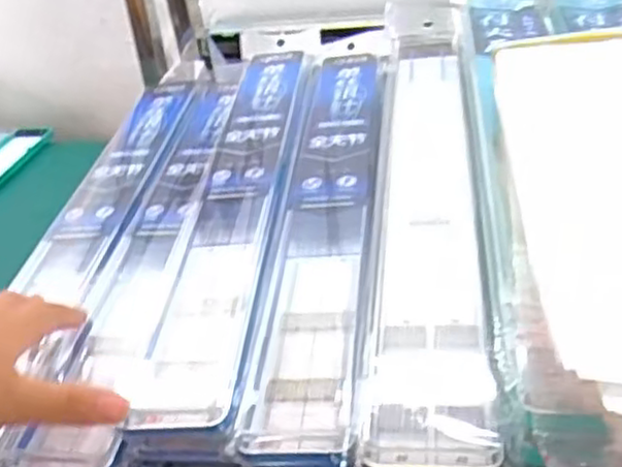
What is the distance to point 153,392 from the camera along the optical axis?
35.8 cm

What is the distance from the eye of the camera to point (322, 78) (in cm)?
63.2

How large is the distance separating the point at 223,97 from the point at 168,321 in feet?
1.06

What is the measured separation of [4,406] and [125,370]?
0.258ft

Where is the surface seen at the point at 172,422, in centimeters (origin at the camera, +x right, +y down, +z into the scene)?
(-6.6, 9.0, 34.6)

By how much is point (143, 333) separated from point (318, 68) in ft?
1.12

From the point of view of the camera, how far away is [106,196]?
53.8cm

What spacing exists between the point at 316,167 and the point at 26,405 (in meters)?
0.26

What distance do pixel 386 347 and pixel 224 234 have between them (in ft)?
0.50

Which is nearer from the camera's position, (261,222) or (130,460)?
(130,460)

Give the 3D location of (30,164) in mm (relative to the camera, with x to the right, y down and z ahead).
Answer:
(-356, -87, 911)

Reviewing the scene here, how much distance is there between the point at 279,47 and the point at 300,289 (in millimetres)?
360

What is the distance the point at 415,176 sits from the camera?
1.532 feet

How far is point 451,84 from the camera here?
1.875 feet

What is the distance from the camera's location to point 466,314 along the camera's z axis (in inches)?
13.93

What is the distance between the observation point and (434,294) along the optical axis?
0.37m

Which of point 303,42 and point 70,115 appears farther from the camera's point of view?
point 70,115

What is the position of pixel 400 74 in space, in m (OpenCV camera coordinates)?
(0.075, -0.132, 0.603)

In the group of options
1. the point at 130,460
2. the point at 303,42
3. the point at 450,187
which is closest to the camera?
the point at 130,460

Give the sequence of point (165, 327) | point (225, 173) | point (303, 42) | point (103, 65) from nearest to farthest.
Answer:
point (165, 327) < point (225, 173) < point (303, 42) < point (103, 65)

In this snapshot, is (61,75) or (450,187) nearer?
(450,187)

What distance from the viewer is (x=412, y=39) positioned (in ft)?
2.08

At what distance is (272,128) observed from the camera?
55.4 centimetres
